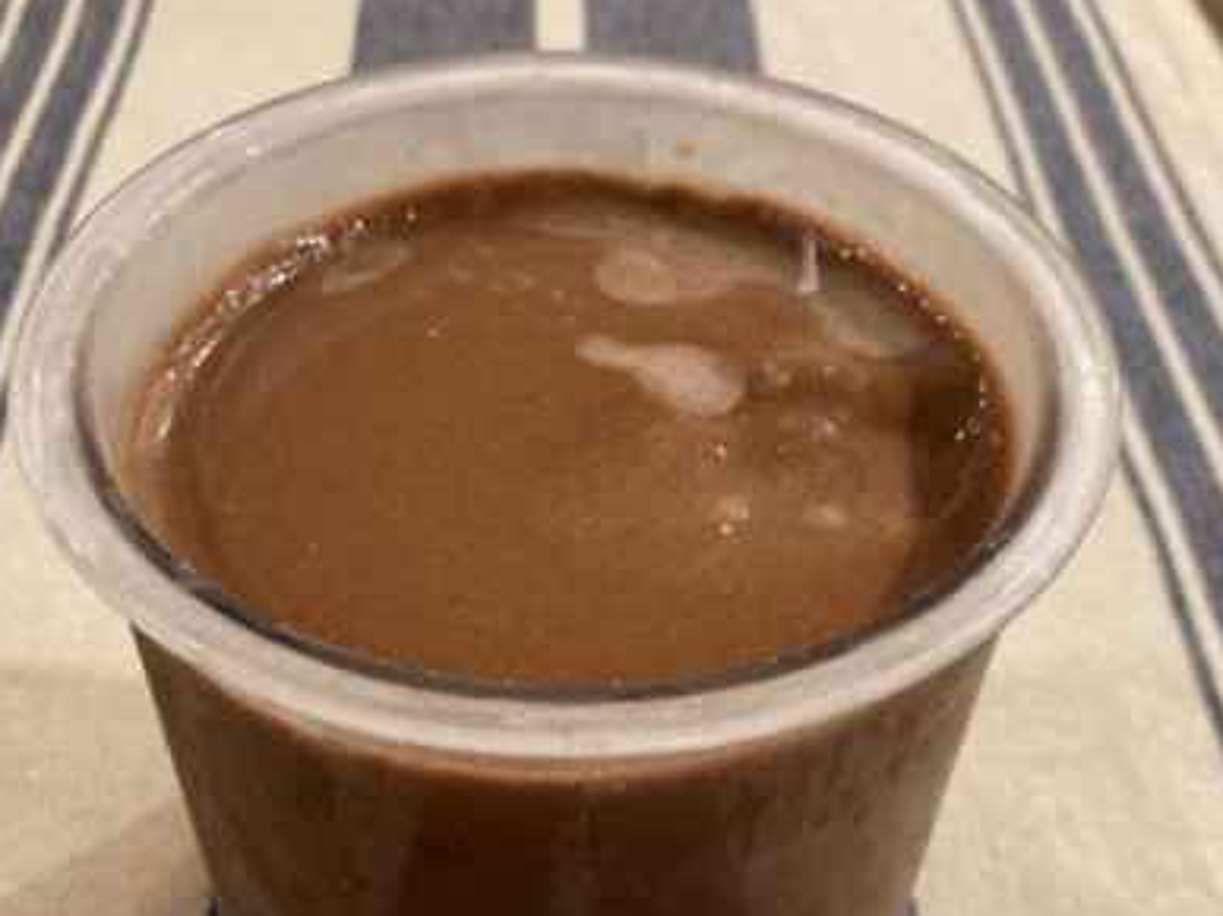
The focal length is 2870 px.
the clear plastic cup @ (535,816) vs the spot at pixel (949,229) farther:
The spot at pixel (949,229).
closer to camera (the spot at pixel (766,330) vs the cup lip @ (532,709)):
The cup lip @ (532,709).
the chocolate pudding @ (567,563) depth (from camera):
26.0cm.
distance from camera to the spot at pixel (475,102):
29.8cm.
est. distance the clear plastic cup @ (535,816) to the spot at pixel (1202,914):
9.5cm.
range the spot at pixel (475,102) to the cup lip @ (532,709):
9.4cm.
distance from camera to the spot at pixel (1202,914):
30.0cm.
